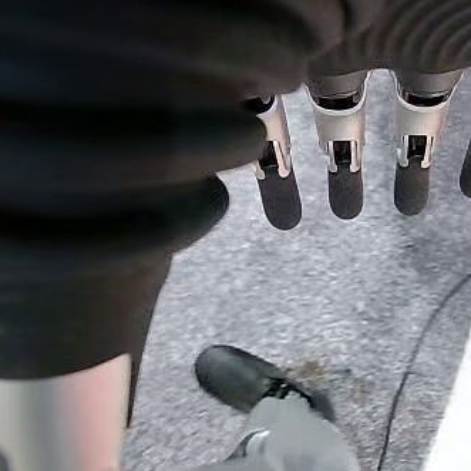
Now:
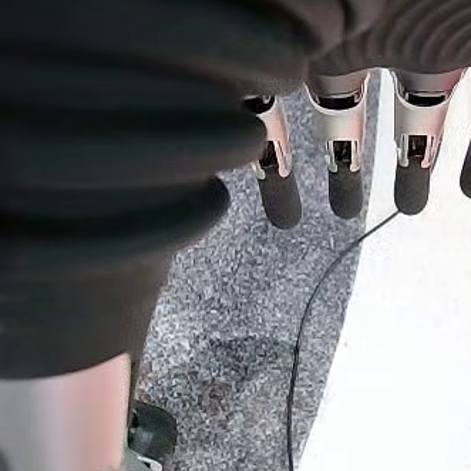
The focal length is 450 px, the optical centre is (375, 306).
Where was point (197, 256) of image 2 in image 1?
[353, 277]
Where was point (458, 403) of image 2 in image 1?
out of view
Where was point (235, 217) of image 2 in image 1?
[382, 245]
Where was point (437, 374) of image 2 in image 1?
out of view
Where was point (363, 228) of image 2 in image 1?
out of view
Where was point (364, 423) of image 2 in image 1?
out of view
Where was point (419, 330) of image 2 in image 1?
out of view
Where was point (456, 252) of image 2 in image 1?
out of view
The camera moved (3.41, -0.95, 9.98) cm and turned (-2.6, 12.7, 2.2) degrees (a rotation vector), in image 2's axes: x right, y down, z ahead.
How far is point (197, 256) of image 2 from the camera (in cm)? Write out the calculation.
Match in image 1: (353, 277)
Lens distortion: small
With the camera's turn undone = (353, 277) rotated by (2.6, -12.7, -2.2) degrees = (248, 258)
Shift in x = 248 - 197 = 51 px
Pixels from centre = 248 - 375 = -127 px
Depth = (focal length * move right - pixels from centre * move ahead) / shift = (450 * 3.41 - (-127) * 9.98) / 51 = (1534.5 - (-1267.46)) / 51 = 2801.96 / 51 = 54.9 cm
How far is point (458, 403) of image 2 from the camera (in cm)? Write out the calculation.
Match in image 1: out of view, so can't triangulate
Depth by eye ≈ 69.0 cm
